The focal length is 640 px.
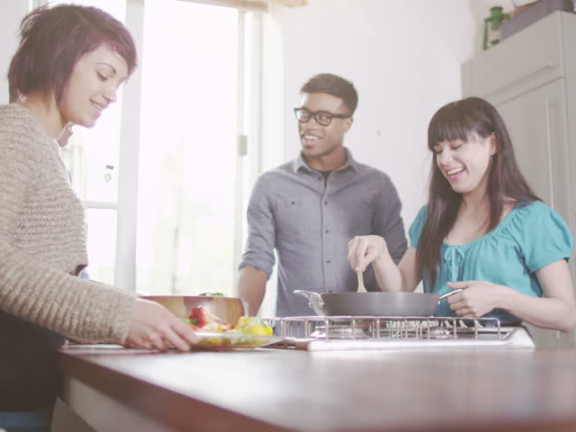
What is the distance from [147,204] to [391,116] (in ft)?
3.72

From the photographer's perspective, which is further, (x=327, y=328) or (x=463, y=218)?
(x=463, y=218)

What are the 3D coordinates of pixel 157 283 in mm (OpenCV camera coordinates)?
(-528, 272, 2595)

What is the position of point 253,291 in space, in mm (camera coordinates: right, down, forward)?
(-131, 285, 2419)

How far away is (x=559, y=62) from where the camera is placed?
252 centimetres

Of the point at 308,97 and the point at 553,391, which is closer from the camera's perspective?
the point at 553,391

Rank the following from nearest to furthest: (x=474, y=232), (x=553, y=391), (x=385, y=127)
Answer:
(x=553, y=391)
(x=474, y=232)
(x=385, y=127)

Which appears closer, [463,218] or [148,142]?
[463,218]

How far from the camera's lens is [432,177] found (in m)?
1.65

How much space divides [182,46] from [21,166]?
2.09 meters

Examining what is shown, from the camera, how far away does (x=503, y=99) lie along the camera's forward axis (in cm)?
280

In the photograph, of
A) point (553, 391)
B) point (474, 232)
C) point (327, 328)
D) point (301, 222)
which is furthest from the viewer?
point (301, 222)

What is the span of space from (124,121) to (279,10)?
816 millimetres

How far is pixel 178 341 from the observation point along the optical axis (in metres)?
0.75

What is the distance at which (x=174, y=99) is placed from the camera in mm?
2714

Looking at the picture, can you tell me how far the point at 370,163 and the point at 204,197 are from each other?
72cm

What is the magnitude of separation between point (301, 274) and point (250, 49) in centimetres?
112

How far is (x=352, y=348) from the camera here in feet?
2.61

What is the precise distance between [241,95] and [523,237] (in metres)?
1.73

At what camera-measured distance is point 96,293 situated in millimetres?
722

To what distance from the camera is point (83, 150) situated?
99.3 inches

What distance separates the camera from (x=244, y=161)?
280 cm

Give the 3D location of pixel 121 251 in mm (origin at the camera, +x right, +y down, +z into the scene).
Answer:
(-652, 140, 2512)
